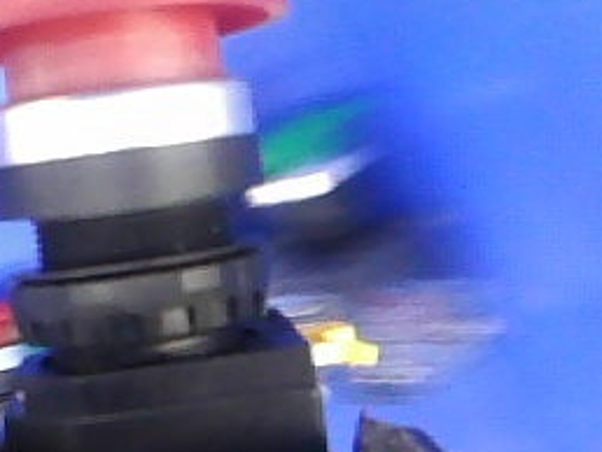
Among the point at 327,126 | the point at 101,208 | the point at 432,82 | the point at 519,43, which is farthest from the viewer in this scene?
the point at 327,126

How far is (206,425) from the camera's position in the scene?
10.6 centimetres

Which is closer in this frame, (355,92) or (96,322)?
(96,322)

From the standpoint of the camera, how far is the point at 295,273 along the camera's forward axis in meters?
0.309

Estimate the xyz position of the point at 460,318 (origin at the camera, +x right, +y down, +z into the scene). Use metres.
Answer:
(0.041, 0.024, 0.302)

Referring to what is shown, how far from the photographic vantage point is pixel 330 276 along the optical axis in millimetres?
310

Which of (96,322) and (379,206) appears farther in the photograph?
(379,206)

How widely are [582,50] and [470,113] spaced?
45mm

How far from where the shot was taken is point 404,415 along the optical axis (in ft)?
1.110

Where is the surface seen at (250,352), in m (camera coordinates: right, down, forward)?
(-0.005, 0.012, 0.108)

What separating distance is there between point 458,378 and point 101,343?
229 millimetres

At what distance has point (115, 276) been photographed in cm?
10.6

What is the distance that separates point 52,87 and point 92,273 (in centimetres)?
1.8

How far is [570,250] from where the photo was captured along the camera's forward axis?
238 mm

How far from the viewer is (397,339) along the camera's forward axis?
312mm

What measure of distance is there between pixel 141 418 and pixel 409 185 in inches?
7.75

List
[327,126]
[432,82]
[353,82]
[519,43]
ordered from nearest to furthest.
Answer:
[519,43] → [432,82] → [353,82] → [327,126]

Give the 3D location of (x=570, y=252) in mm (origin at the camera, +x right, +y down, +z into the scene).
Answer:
(54, 5, 238)

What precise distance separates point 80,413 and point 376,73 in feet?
0.620

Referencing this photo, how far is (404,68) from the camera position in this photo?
267 millimetres

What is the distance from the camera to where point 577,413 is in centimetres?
27.0

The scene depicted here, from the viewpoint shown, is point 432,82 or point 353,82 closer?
point 432,82
